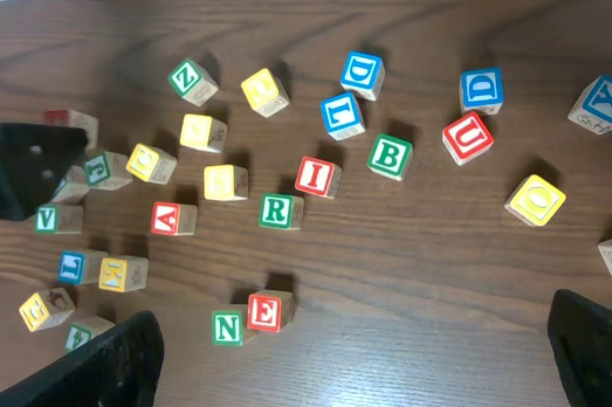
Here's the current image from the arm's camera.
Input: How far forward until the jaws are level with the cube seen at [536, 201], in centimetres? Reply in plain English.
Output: Projected onto the approach axis, the distance from the fingertips to the cube seen at [536, 201] comes to 18.9 cm.
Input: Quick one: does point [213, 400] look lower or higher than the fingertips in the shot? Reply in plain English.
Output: In the shot, point [213, 400] appears lower than the fingertips.
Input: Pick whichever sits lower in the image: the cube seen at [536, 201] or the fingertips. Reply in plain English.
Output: The fingertips are lower in the image.
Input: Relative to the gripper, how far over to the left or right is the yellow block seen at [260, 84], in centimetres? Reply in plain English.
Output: The sideways correction needed to align the end effector with the yellow block seen at [260, 84] is 7.9 cm to the left.
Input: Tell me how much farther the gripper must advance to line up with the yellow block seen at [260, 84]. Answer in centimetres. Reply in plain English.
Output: Along the tool axis, the yellow block seen at [260, 84] sits beyond the tool tip by 28.9 cm.
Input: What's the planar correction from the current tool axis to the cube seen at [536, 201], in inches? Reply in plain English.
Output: The in-plane displacement from the gripper axis to the cube seen at [536, 201] amounts to 5.7 in to the right and 2.1 in down.
